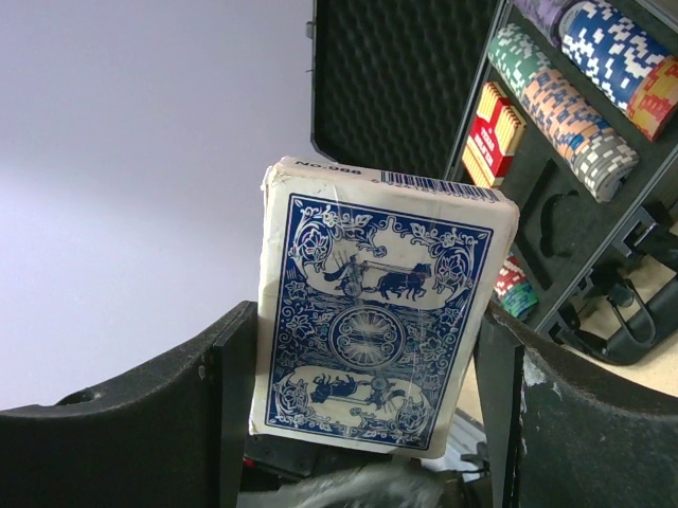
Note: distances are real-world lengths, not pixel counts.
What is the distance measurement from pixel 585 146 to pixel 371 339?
237mm

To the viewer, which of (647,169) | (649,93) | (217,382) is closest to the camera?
(217,382)

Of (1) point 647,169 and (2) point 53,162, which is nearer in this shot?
(1) point 647,169

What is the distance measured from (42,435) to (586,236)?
34.5 centimetres

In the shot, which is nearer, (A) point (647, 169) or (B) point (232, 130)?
(A) point (647, 169)

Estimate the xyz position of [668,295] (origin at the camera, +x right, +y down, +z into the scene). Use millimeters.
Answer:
(218, 28, 286)

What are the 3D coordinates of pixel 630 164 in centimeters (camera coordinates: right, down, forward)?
(17.6, -5.4, 26.5)

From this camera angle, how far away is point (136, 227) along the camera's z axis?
0.768 metres

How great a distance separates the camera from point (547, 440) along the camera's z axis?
0.077 metres

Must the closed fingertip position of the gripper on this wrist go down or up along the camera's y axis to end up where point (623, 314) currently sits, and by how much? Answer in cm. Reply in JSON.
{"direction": "down", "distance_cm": 2.9}

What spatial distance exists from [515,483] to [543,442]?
23 millimetres

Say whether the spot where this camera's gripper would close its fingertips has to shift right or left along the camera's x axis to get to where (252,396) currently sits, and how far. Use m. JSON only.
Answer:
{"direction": "left", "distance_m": 0.033}

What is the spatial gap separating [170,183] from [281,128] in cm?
20.7

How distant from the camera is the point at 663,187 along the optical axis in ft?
0.842

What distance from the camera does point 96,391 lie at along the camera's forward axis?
3.12 inches

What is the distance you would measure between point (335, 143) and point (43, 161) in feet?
1.536

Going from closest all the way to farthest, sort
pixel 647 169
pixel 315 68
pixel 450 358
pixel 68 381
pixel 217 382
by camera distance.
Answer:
pixel 217 382, pixel 450 358, pixel 647 169, pixel 315 68, pixel 68 381

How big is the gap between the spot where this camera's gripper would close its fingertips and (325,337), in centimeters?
2.7

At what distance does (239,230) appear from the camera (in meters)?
0.792

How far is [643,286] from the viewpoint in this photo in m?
0.327

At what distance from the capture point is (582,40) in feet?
0.910

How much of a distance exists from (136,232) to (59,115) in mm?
215

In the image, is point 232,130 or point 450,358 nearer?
point 450,358

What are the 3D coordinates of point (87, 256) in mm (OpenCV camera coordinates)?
(-397, 5, 755)

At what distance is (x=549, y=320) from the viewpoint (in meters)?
0.372

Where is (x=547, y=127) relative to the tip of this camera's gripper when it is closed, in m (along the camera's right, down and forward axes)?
(0.138, -0.108, 0.168)

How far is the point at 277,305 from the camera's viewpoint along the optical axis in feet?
0.408
